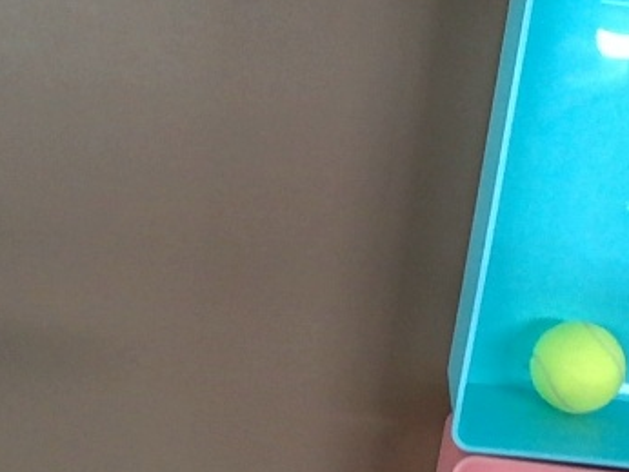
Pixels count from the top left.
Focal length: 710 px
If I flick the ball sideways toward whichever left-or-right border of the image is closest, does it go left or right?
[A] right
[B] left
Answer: A
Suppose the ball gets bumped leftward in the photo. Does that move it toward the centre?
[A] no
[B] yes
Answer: B
